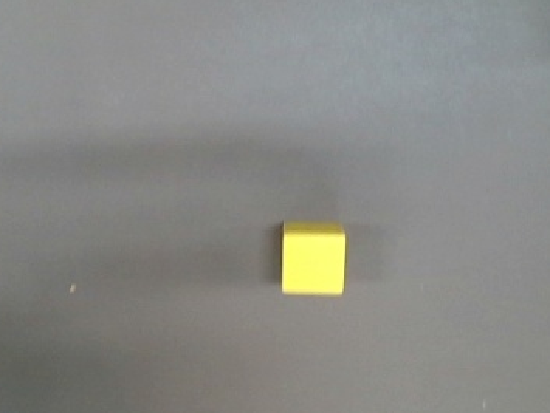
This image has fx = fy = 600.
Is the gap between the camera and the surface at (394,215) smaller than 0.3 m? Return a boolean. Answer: false
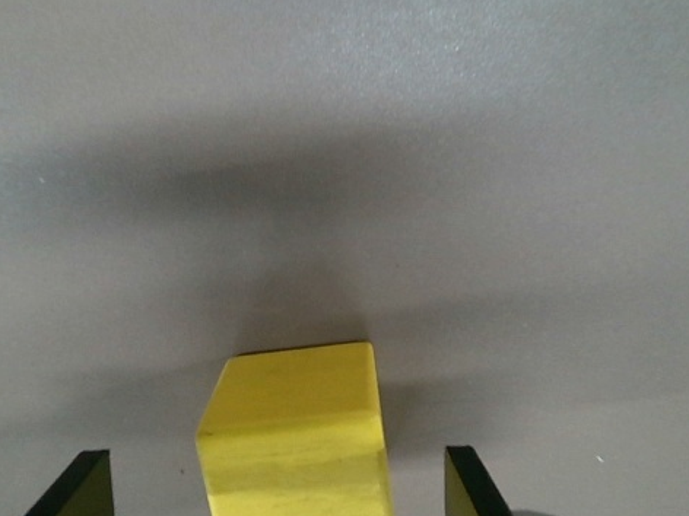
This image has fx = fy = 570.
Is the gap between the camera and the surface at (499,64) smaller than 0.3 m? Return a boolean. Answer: true
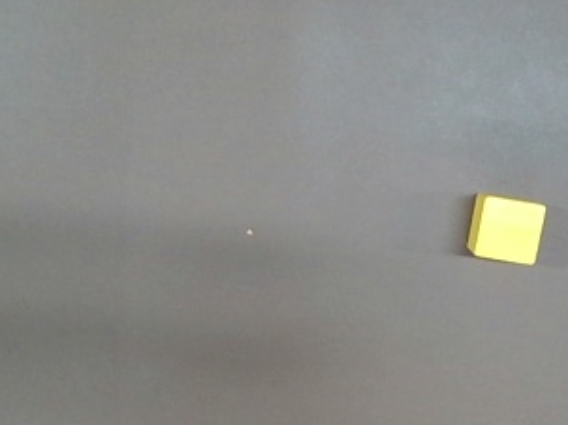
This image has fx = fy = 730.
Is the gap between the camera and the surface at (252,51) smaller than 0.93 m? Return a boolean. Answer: true
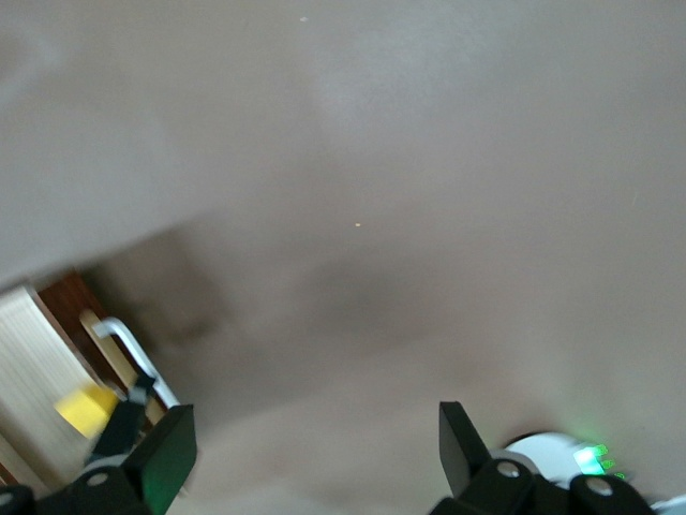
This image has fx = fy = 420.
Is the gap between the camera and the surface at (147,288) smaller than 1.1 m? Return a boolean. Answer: true
